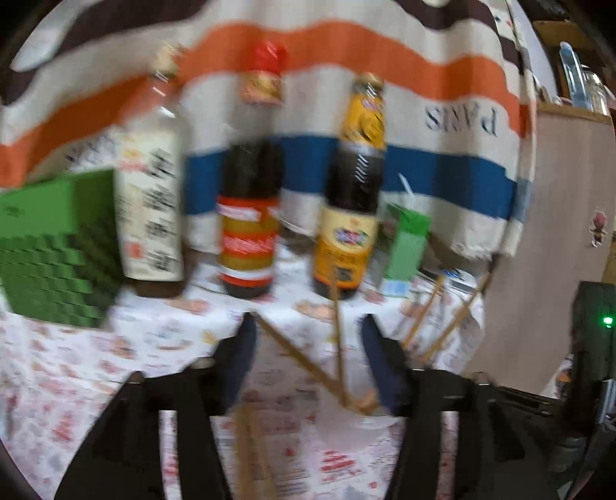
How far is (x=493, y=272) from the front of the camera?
0.312 meters

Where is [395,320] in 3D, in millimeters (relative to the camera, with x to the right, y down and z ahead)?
(113, 80, 277)

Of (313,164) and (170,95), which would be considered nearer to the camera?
(170,95)

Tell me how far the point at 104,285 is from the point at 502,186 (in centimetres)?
44.0

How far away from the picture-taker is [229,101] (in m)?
0.182

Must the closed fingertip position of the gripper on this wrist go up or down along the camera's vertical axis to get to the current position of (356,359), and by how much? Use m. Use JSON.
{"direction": "down", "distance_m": 0.085}

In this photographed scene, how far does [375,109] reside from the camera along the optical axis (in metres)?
0.192

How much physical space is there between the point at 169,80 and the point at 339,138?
0.588 ft

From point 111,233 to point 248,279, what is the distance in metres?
0.152

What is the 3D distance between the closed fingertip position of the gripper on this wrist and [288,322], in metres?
0.106

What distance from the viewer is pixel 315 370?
17.0 cm

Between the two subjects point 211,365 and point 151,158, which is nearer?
point 211,365

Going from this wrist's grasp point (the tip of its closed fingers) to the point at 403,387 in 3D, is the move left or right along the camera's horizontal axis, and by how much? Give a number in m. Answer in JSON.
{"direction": "right", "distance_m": 0.036}

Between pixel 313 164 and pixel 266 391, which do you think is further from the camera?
pixel 266 391

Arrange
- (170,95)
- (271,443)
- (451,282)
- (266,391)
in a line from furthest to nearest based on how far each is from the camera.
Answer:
1. (451,282)
2. (266,391)
3. (271,443)
4. (170,95)

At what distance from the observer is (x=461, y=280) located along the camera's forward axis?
315 millimetres

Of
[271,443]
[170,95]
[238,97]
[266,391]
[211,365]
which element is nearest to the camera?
[211,365]

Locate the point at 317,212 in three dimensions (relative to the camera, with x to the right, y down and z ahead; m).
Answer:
(0.011, -0.048, 0.253)

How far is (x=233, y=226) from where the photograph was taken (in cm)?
20.8

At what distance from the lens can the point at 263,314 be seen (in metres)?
0.223

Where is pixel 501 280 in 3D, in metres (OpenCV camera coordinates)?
(0.323, 0.039, 0.292)

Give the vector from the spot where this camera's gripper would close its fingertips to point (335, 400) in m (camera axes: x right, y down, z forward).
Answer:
(0.026, 0.093, 0.051)

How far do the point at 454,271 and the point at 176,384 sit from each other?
0.398 m

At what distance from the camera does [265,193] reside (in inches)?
8.11

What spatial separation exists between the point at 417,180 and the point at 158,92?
0.324 meters

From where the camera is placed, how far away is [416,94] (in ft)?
0.757

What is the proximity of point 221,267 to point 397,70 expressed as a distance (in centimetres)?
30.9
